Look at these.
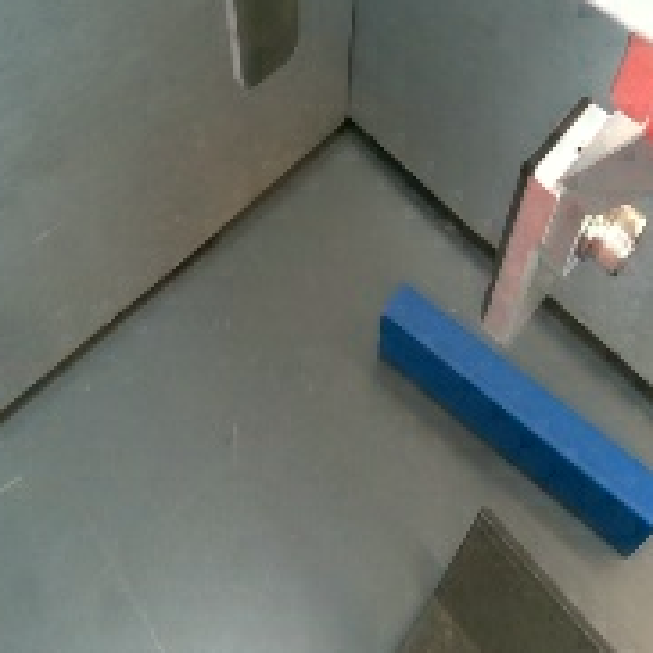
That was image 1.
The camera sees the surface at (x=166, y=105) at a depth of 33.6 centimetres.
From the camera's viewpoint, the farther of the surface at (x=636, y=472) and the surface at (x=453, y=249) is the surface at (x=453, y=249).
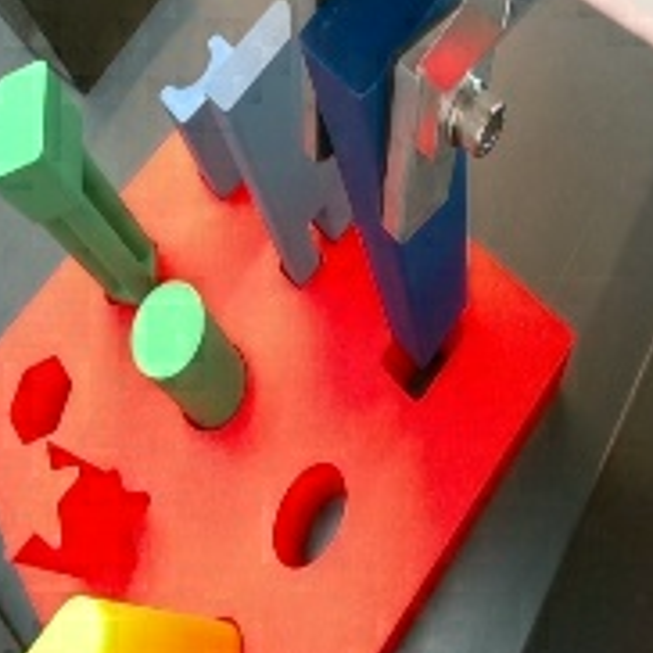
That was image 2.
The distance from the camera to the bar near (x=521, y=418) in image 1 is 27.6 centimetres.
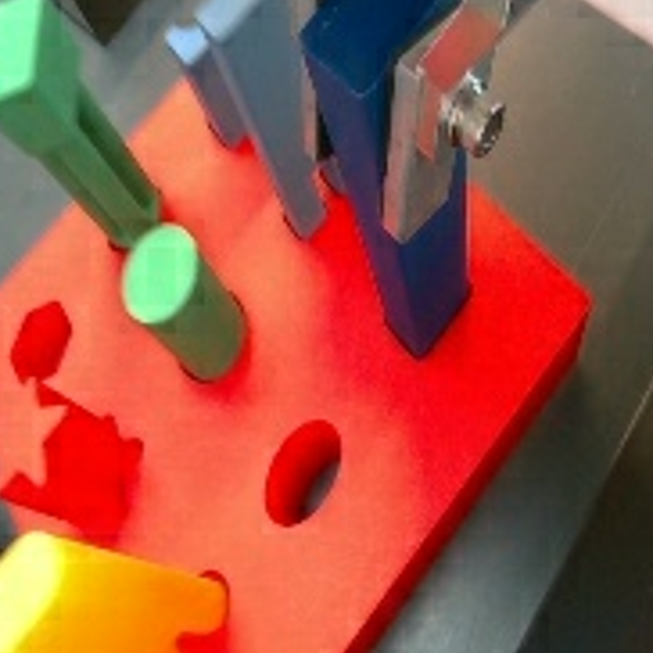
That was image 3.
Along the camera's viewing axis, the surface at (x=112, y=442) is 24.2 centimetres out.
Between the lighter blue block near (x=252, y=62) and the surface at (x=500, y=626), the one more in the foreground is the lighter blue block near (x=252, y=62).
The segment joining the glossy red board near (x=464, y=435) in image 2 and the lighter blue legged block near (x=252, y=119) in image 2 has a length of 13.1 centimetres.
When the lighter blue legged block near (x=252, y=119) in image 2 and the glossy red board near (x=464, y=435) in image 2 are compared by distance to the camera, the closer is the lighter blue legged block.
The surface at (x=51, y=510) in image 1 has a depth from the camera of 29.2 centimetres.
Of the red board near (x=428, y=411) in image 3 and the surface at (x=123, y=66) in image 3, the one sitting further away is the surface at (x=123, y=66) in image 3.
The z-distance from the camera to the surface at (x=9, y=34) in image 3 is 20.8 centimetres.
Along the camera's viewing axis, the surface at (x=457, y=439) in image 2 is 24.2 centimetres out.
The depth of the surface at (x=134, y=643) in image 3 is 18.3 centimetres.
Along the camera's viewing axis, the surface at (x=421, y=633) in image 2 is 26.6 centimetres out.
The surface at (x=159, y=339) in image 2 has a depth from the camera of 23.0 centimetres.
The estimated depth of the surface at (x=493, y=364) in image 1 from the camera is 28.9 centimetres.
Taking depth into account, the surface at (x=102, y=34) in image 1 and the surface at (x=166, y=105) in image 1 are 4.6 centimetres apart.
